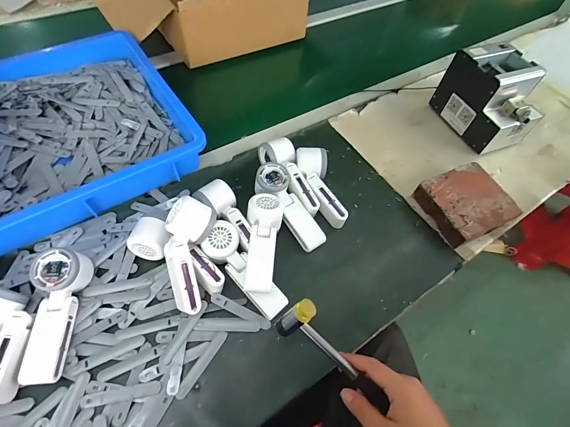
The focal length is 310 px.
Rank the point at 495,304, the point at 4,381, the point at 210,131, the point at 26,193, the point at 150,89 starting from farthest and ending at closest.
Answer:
the point at 495,304
the point at 210,131
the point at 150,89
the point at 26,193
the point at 4,381

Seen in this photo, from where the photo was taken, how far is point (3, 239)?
1.428 feet

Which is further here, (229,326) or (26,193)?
(26,193)

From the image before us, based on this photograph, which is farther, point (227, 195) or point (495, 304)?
point (495, 304)

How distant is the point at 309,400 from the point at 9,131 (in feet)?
2.267

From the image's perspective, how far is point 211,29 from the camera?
28.35 inches

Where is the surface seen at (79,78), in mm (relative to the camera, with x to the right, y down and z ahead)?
(-416, -273, 636)

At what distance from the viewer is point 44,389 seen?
0.403 metres

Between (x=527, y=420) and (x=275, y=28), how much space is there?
58.62 inches

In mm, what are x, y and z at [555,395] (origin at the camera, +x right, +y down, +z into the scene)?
(908, 610, 1054)

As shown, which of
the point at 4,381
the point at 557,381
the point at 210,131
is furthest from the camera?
the point at 557,381

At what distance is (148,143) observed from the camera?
56.5 centimetres

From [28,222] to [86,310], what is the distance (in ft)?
0.483

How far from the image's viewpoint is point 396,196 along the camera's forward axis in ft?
2.007

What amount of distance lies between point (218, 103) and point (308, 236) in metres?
0.494

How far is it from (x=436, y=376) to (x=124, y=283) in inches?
48.91

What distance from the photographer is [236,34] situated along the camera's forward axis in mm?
763

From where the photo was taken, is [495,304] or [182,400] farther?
[495,304]

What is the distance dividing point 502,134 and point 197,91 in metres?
0.699

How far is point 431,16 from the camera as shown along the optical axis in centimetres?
168.5

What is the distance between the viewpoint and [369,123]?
70.6cm

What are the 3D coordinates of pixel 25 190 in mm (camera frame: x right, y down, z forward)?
(-426, -39, 516)

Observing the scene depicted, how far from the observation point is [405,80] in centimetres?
80.4
